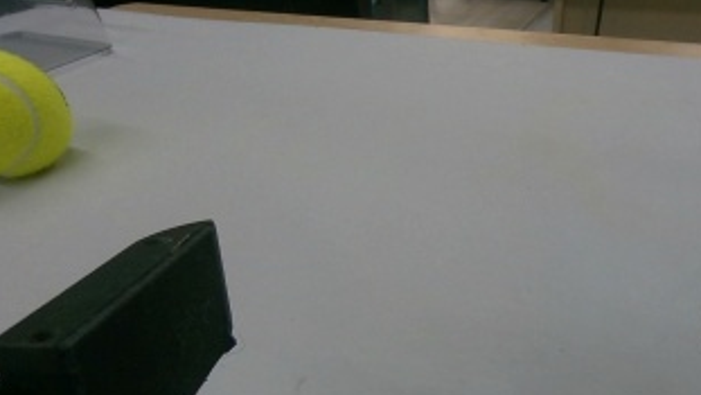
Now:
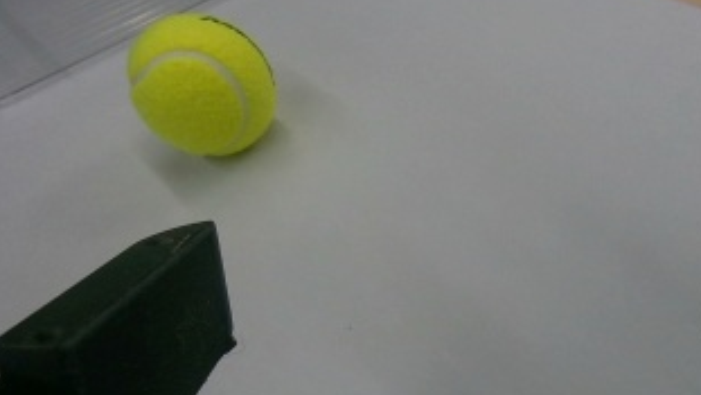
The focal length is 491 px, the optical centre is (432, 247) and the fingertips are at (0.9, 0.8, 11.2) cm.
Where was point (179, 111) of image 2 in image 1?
out of view
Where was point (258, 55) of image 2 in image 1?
[45, 77]
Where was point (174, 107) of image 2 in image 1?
out of view
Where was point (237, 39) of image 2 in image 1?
[21, 61]
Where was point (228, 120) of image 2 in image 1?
[17, 127]
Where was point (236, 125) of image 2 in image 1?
[27, 132]
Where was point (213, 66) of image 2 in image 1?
out of view
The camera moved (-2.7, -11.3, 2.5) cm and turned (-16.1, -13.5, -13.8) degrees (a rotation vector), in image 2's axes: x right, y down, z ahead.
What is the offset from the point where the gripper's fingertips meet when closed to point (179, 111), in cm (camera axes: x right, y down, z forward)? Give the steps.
Same point in image 1: out of view, so can't triangulate
Depth by eye ~ 21.6 cm
Right of the camera ~ -11.3 cm
Down from the camera ~ -6.0 cm
Offset = (right, down, depth) - fingertips = (-11.3, -6.0, 21.6) - (0.9, 0.8, 11.2) = (-12.2, -6.8, 10.4) cm
Between the fingers? no
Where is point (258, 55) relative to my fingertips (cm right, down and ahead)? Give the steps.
Same point in image 1: (45, 77)
Lens distortion: small
Corrected for the turn = (45, 77) rotated by (16.1, 13.5, 13.8) degrees = (226, -141)
Parallax in y = -141 - 55 = -196 px
Pixels from centre = -141 - 247 = -388 px
Depth = (focal length * move down - pixels from centre * move ahead) / parallax = (491 * (-11.3) - (-388) * 2.5) / (-196) = (-5548.3 - (-970)) / (-196) = -4578.3 / (-196) = 23.4 cm
Right of the camera = (x - centre x) * depth / focal length = (258 - 432) * 23.4 / 491 = -8.3 cm
Down from the camera = (y - centre y) * depth / focal length = (55 - 247) * 23.4 / 491 = -9.2 cm
Offset = (right, down, depth) - fingertips = (-8.3, -9.2, 23.4) - (0.9, 0.8, 11.2) = (-9.2, -10.0, 12.2) cm
Between the fingers? no
